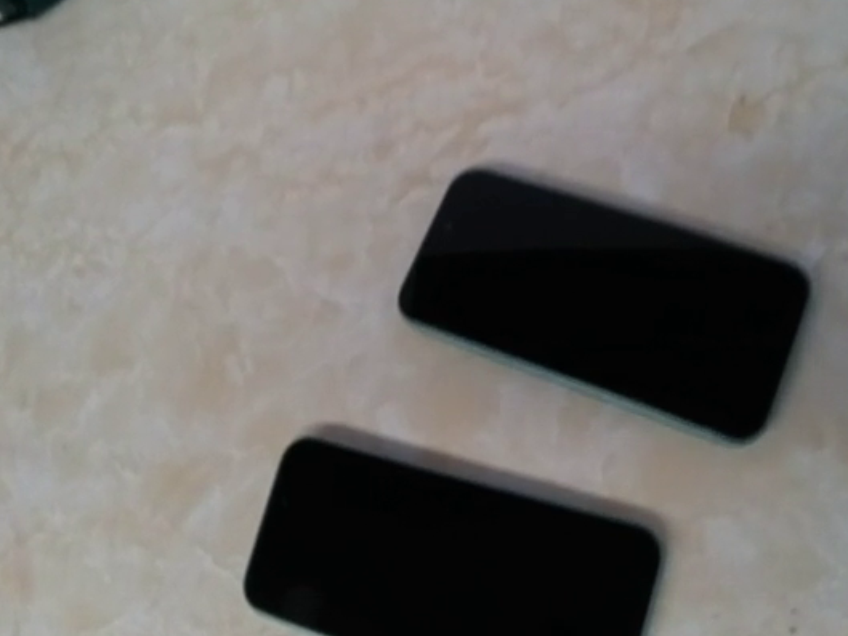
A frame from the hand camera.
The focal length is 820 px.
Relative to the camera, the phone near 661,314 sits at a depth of 29.2 centimetres.
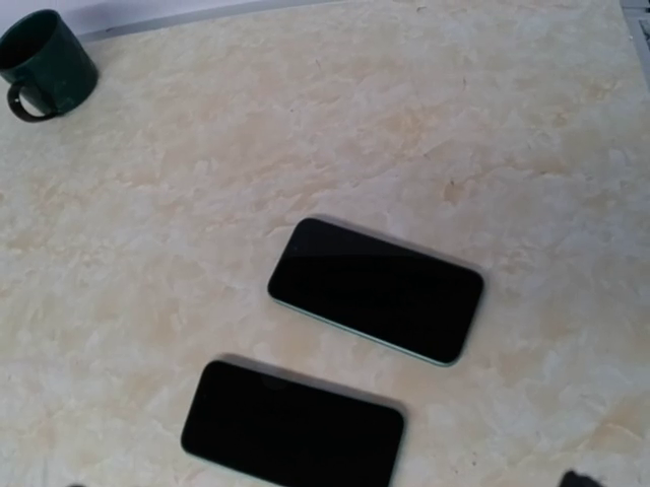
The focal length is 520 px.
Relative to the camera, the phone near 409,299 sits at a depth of 35.4 centimetres.
